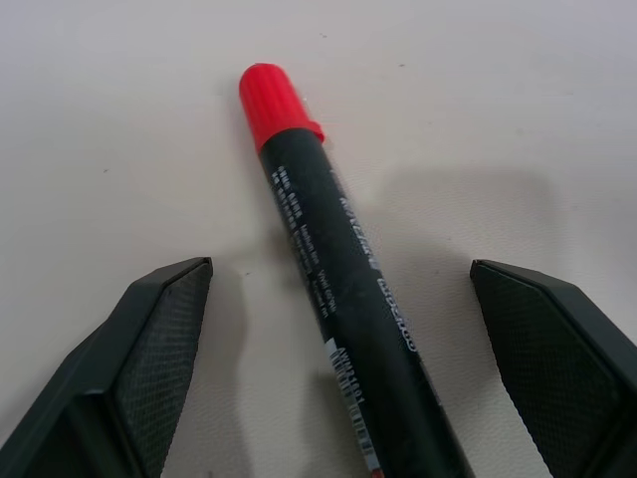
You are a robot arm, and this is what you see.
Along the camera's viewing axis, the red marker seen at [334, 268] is 8 cm out.
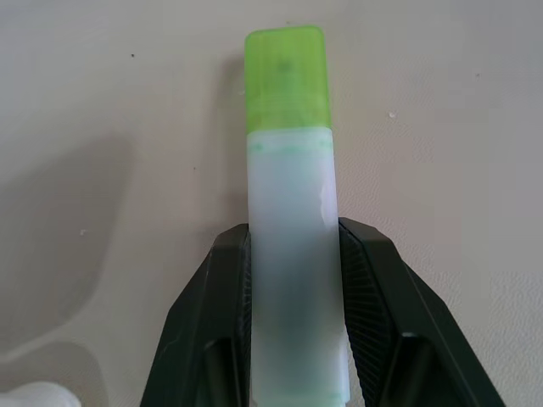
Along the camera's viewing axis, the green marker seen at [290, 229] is 8 cm out.
